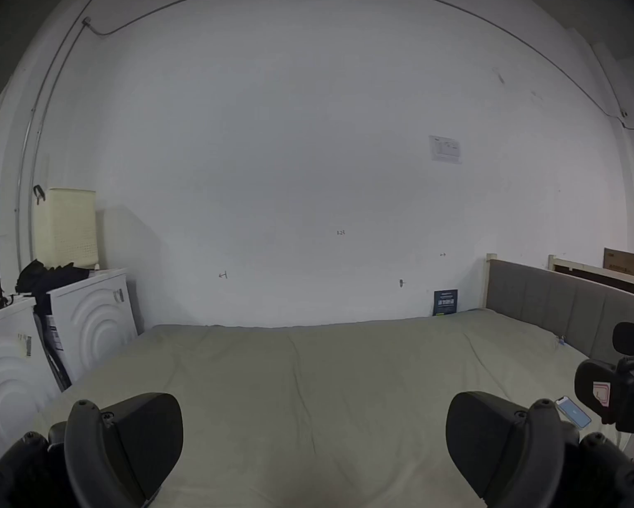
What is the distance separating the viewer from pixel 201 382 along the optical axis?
620mm

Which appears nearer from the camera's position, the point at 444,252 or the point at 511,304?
the point at 511,304

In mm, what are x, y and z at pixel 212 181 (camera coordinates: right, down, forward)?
(-557, -399, 1163)

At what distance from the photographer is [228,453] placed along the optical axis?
36.1 centimetres

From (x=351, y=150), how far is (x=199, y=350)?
47.76 inches

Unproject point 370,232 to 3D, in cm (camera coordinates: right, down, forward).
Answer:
(28.3, -11.6, 122.0)

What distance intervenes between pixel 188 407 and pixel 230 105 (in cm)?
143.1

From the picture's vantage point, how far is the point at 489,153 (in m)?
1.212

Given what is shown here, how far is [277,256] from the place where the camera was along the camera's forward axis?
1.205 m

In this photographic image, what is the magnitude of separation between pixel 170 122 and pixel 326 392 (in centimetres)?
160.0

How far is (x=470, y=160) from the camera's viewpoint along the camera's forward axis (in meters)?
1.212

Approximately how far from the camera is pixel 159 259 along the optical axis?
3.856 feet

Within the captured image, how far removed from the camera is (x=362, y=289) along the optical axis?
48.72 inches

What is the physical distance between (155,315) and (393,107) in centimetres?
187.8

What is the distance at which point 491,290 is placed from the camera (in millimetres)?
1130

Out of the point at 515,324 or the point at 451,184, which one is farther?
the point at 451,184

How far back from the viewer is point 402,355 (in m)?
0.786

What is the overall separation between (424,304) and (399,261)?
30.7 centimetres

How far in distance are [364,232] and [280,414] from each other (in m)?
0.951

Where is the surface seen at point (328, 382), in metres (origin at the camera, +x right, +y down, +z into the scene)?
(0.036, 0.392, 0.645)
